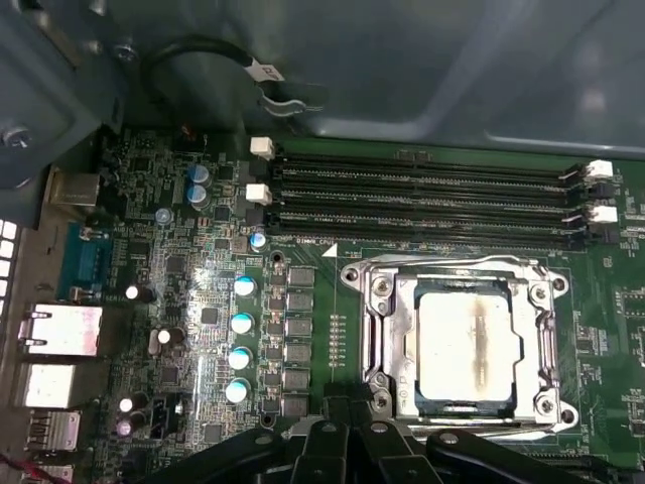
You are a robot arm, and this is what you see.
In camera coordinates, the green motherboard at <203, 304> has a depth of one hundred seventy millimetres.
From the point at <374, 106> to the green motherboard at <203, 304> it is one hundred eleven millimetres.
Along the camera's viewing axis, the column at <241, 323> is one hundred sixty-one millimetres out.
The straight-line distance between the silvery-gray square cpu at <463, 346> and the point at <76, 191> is one hundred sixty-five millimetres.
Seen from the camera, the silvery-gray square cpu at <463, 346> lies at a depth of one hundred sixty-five millimetres.
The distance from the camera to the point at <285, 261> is one hundred seventy-five millimetres.
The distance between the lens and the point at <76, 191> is one hundred forty-nine millimetres.
